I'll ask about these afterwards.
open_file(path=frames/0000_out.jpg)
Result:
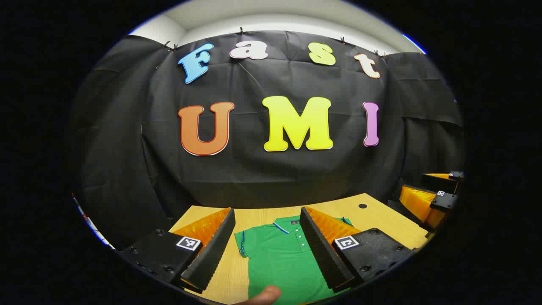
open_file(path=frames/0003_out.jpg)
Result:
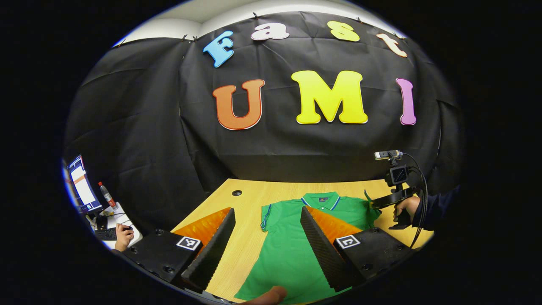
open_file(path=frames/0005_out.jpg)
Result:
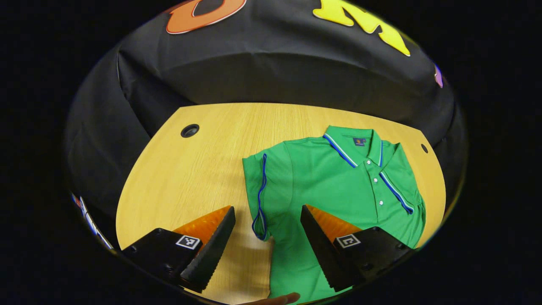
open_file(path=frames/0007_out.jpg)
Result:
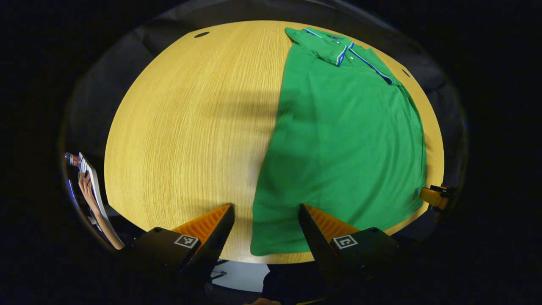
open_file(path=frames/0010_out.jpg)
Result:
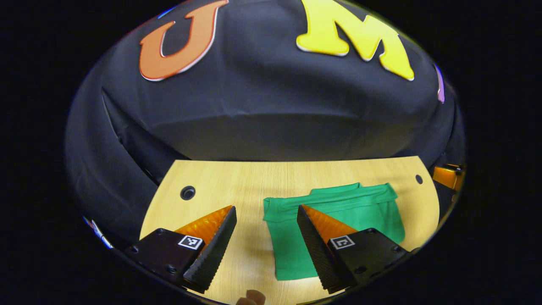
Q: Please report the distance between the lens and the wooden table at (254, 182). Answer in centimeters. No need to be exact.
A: 33 cm.
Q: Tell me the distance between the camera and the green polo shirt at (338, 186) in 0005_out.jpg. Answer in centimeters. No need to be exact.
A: 20 cm.
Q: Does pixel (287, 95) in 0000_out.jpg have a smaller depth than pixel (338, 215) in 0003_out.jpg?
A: No.
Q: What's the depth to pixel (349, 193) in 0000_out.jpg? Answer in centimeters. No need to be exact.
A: 67 cm.
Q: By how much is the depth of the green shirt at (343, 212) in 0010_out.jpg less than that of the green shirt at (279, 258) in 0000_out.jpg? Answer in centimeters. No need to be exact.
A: 7 cm.
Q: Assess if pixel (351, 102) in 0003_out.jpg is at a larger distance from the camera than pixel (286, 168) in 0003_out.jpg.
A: No.
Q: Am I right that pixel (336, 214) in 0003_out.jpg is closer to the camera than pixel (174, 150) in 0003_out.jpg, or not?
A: Yes.
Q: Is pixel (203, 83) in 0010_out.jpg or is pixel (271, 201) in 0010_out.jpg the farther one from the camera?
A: Pixel (271, 201) in 0010_out.jpg.
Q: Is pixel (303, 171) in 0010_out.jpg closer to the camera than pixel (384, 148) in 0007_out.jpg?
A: No.
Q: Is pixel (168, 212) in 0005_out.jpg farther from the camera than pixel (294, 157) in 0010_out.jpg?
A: No.
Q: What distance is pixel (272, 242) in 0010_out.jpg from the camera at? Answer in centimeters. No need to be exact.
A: 22 cm.
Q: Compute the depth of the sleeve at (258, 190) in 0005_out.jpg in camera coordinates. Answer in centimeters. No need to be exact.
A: 20 cm.
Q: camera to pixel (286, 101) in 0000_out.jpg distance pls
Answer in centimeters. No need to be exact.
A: 60 cm.
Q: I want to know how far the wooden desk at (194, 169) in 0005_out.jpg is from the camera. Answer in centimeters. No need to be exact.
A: 23 cm.
